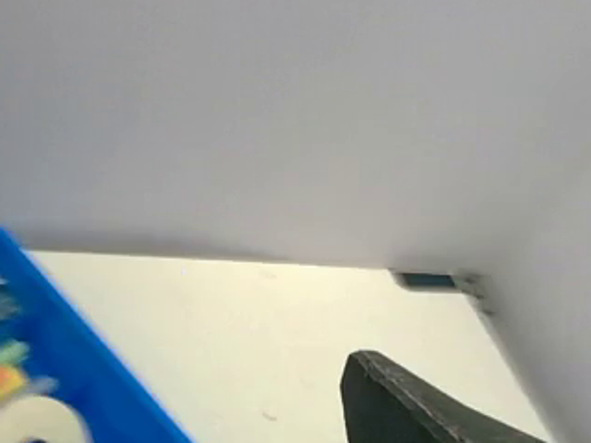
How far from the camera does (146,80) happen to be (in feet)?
2.23

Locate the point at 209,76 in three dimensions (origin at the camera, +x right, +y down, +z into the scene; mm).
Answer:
(-84, -139, 706)

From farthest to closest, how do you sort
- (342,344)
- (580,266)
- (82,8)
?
(580,266)
(342,344)
(82,8)

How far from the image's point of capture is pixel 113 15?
0.62 meters

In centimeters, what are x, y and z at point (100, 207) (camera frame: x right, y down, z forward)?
(-21.6, -1.6, 78.6)

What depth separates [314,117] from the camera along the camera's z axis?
80.1 centimetres

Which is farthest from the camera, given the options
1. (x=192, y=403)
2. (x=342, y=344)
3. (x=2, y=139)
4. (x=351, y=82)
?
(x=342, y=344)

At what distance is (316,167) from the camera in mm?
864

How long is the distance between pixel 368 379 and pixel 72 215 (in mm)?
697

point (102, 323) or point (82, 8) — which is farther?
point (102, 323)

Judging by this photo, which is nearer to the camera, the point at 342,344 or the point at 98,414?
the point at 98,414

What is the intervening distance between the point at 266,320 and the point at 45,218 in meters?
0.28

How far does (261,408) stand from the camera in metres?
0.75

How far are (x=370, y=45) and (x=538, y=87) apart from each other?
0.795 ft

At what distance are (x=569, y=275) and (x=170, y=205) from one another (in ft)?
1.73

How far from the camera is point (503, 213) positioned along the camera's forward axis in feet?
3.50

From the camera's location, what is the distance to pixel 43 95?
0.65 m

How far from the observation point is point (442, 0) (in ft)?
2.45

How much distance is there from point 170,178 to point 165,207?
1.89 inches

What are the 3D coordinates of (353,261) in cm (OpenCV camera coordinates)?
(7.7, 5.6, 103.7)

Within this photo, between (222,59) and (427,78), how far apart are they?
23.8 centimetres

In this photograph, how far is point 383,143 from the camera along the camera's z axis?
0.87m

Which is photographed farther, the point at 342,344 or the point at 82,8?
the point at 342,344
